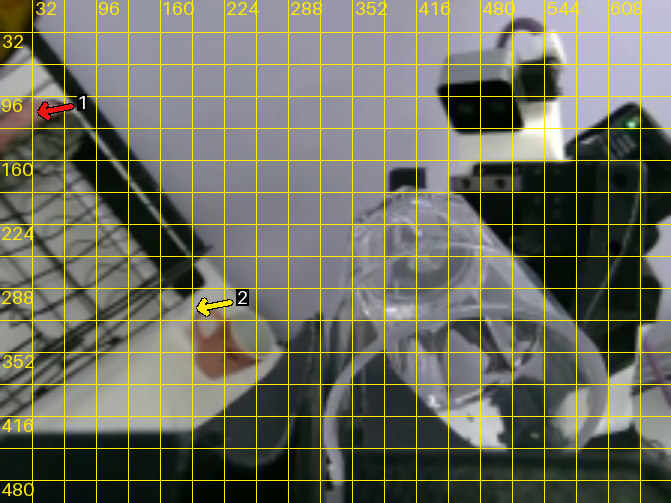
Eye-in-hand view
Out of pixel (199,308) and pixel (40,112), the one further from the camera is pixel (199,308).
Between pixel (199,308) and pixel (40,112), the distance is 31.6 centimeters.
